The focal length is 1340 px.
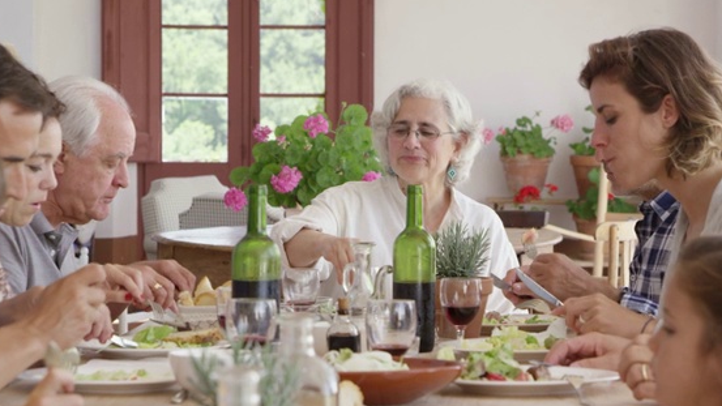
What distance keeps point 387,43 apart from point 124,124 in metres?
5.25

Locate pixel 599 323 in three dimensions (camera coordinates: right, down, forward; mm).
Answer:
(465, 234, 2612)

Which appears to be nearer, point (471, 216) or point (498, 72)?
point (471, 216)

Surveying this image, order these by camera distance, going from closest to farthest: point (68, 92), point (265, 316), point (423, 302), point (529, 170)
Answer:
point (265, 316), point (423, 302), point (68, 92), point (529, 170)

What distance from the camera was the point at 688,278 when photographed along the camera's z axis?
66.9 inches

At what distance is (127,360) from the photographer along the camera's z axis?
98.4 inches

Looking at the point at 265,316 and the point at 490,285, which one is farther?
the point at 490,285

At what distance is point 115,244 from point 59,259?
5332 millimetres

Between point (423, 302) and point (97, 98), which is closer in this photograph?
point (423, 302)

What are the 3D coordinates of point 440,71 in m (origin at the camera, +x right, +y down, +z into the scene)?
(0.50, -0.84, 8.51)

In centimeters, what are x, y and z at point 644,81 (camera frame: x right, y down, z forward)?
(63, -27, 297)

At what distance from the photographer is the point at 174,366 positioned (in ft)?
6.74

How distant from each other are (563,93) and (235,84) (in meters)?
2.10

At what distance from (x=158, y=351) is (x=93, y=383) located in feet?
1.22

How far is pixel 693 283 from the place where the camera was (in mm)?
1691

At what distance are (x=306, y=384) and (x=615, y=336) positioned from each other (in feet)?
4.14

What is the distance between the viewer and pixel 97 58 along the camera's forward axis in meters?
8.60

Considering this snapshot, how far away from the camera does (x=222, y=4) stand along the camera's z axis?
28.4 feet

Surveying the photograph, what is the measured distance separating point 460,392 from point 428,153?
1765mm

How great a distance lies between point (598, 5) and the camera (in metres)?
8.49

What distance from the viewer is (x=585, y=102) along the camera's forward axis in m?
8.45

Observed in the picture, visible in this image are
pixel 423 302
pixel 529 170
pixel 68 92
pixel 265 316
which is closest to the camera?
pixel 265 316

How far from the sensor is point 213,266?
5.09 metres
